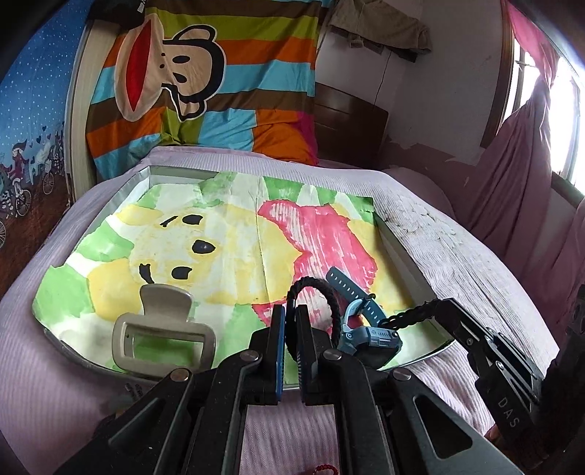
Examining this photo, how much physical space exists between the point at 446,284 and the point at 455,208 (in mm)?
943

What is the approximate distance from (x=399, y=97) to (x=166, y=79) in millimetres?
1599

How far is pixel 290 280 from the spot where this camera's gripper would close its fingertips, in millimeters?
83

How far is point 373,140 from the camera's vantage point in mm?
1460

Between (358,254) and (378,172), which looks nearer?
(358,254)

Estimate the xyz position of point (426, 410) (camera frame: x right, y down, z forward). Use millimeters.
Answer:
(43, 49, 48)

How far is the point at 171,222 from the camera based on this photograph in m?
0.217

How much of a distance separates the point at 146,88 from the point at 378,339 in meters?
1.286

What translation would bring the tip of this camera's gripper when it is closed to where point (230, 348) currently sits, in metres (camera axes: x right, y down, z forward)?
(-0.040, 0.030, 0.012)

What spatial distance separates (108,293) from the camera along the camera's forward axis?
0.425 feet

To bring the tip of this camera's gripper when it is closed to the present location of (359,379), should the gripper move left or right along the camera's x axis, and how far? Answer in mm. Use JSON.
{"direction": "right", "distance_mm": 23}

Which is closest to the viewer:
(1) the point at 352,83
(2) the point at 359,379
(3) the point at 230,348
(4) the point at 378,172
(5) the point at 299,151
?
(2) the point at 359,379

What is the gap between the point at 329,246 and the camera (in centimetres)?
27.6

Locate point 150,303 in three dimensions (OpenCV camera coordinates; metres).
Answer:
(-0.079, 0.028, 0.109)

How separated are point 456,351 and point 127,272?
1.101ft

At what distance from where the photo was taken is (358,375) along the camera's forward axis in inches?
2.50

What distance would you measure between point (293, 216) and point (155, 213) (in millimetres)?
169

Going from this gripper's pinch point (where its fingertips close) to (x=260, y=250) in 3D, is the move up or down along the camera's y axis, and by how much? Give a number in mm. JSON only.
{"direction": "up", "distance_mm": 39}

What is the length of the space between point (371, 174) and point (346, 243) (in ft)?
0.853

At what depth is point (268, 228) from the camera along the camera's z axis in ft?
0.865

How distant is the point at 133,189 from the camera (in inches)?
8.20

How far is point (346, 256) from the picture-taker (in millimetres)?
272

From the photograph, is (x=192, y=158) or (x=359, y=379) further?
(x=192, y=158)

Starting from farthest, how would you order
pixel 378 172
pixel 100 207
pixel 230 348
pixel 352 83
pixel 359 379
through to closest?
pixel 352 83
pixel 378 172
pixel 100 207
pixel 230 348
pixel 359 379

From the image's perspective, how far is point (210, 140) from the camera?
3.017ft

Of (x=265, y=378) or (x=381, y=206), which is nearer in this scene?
(x=265, y=378)

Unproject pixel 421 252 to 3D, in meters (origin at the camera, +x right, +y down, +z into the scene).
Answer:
(0.207, -0.003, 0.307)
